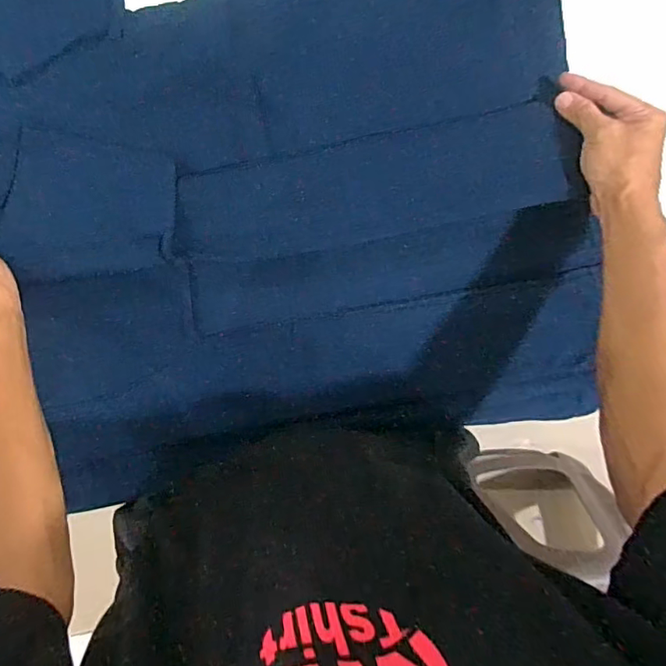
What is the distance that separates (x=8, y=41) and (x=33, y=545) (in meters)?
0.493

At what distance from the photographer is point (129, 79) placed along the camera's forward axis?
1.628 ft

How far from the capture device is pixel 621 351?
46.8cm

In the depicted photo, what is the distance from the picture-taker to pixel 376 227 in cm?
61.3

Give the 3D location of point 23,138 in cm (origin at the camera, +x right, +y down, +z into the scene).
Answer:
(-34.2, -21.7, 48.4)

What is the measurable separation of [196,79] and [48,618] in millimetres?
505

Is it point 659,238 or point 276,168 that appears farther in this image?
point 276,168

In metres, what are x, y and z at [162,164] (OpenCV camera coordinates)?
(-0.197, -0.196, 0.533)

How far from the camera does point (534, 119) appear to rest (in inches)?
22.25

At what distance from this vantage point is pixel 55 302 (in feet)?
1.714

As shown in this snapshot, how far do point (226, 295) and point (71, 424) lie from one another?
226mm

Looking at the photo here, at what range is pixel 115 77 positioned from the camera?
1.615 feet

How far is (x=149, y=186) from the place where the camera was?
21.11 inches

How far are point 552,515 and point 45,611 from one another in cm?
154.8

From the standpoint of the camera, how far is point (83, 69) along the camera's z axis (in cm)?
48.1

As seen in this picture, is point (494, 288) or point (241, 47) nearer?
point (241, 47)

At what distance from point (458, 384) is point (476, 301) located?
9.6cm

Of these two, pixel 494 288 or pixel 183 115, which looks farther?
pixel 494 288

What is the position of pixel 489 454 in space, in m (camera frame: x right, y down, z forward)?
(0.362, 0.280, 1.407)

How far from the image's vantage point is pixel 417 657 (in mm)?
292

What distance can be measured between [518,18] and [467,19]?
5.0 centimetres
